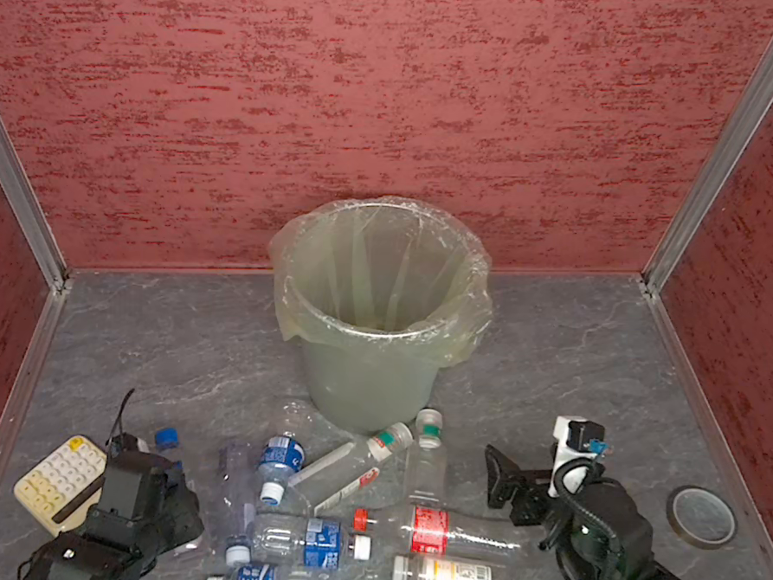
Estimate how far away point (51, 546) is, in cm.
57.7
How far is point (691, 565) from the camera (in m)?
0.882
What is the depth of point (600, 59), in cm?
92.5
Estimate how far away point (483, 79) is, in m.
0.950
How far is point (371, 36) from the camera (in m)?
0.897
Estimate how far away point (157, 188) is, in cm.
112.1
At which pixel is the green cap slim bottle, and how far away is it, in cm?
(345, 465), 96.7 cm
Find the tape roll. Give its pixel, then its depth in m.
(699, 512), 0.936 m
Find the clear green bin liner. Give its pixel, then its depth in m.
(414, 273), 0.979 m
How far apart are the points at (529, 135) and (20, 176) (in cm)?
86.6
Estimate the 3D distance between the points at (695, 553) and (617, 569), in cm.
40.1
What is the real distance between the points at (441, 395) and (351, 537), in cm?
31.1
